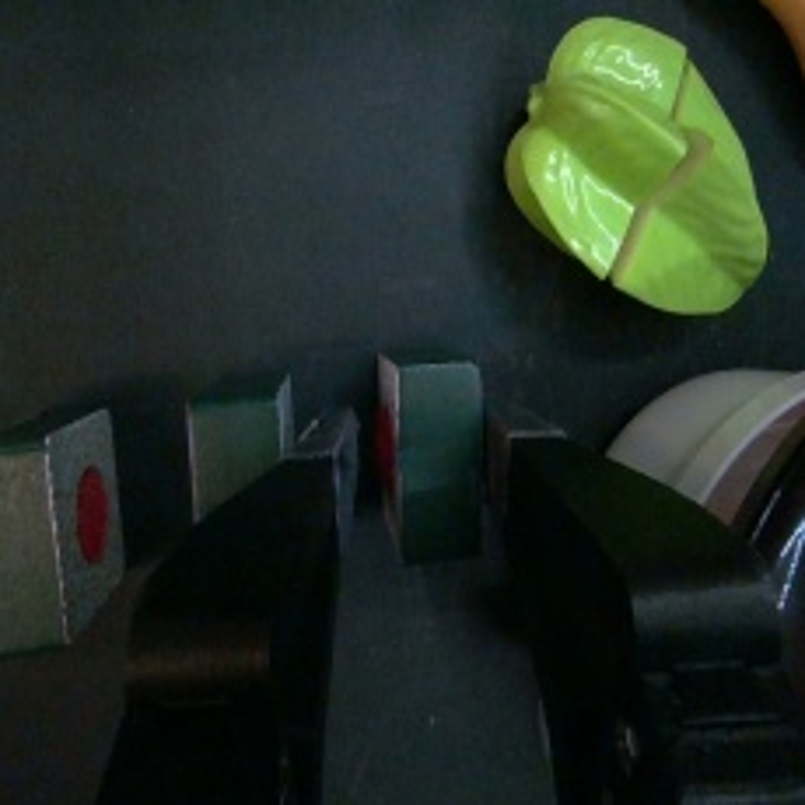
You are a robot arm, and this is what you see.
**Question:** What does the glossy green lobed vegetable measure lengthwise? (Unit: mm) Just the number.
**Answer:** 72

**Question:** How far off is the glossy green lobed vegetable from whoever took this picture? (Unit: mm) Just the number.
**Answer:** 136

